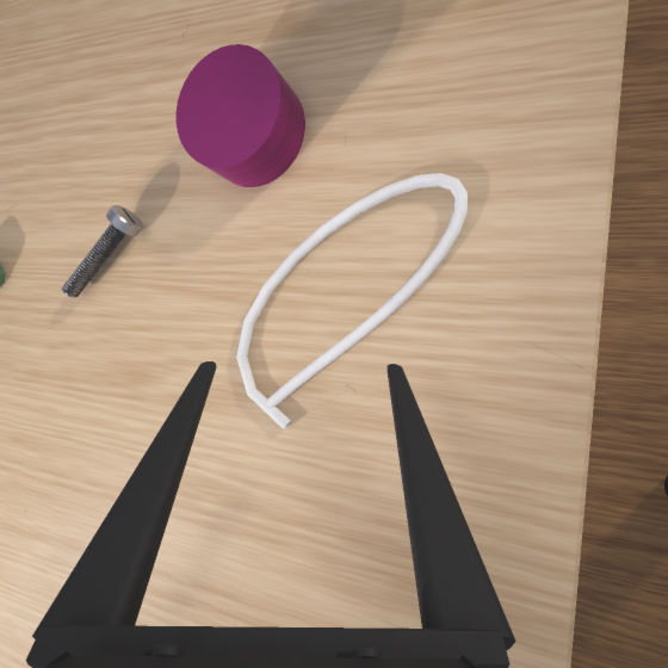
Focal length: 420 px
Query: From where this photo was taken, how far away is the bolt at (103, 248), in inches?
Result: Its depth is about 9.6 in.
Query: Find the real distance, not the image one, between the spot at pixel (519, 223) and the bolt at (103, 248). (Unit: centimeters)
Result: The distance is about 22.1 cm.
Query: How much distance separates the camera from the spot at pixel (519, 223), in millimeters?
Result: The camera is 180 mm from the spot at pixel (519, 223).
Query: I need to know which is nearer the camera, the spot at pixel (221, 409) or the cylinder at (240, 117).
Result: The cylinder at (240, 117), it seems.
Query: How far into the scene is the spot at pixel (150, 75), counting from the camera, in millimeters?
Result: Roughly 247 mm.
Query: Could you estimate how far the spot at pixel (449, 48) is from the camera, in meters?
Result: 0.190 m from the camera.
